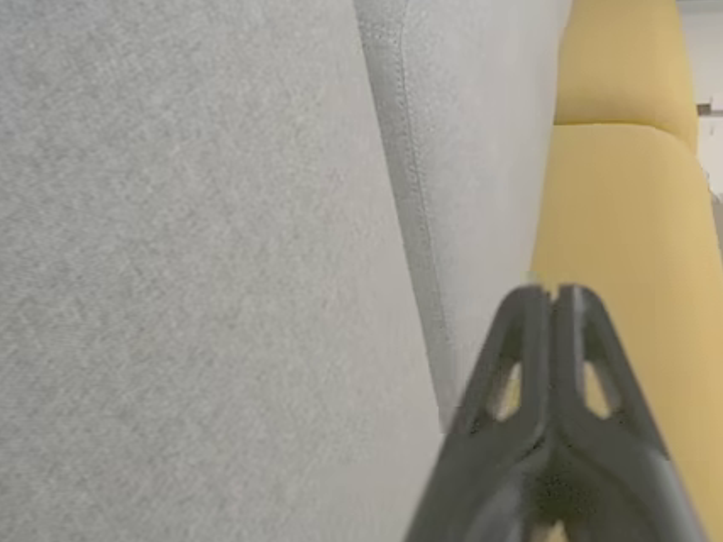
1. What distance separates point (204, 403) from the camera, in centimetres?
About 25 centimetres.
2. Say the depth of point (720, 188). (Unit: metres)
About 1.99 metres.
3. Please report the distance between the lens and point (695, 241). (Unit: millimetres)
About 1337 millimetres.
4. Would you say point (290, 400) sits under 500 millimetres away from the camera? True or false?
True.
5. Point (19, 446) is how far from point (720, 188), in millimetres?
About 2068 millimetres.
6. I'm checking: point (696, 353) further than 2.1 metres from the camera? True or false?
False.
